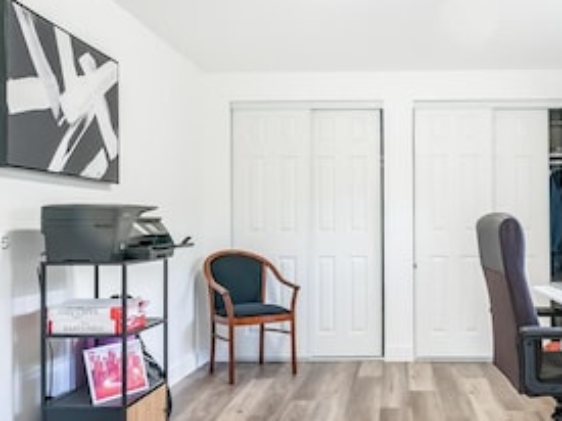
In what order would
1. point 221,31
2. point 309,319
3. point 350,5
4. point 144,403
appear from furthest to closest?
point 309,319 → point 221,31 → point 350,5 → point 144,403

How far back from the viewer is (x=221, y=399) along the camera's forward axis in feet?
12.5

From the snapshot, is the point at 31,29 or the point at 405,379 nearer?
the point at 31,29

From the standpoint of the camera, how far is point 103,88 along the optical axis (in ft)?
10.7

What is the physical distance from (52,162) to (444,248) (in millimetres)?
2984

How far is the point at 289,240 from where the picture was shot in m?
4.85

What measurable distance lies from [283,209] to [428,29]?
196 cm

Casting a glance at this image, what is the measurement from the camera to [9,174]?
8.64ft

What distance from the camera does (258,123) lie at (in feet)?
16.3

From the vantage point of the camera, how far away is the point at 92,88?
125 inches

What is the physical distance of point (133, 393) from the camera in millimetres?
2638

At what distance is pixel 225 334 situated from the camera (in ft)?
15.6

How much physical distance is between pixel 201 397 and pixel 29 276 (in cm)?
158

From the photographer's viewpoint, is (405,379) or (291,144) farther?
(291,144)

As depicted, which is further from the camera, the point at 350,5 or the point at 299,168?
the point at 299,168

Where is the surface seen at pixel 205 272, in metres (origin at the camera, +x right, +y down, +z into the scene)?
(-0.52, 0.47, 4.39)

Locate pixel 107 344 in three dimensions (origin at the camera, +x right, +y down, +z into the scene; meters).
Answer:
(-0.79, 0.64, 2.88)

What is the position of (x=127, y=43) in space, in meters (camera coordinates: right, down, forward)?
(-0.86, -0.98, 3.69)

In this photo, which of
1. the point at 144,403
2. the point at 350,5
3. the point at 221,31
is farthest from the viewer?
the point at 221,31

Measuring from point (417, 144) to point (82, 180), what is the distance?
8.63 feet

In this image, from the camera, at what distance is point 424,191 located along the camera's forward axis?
15.1 feet

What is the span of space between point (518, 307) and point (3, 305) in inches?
82.7

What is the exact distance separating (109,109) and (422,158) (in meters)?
2.44
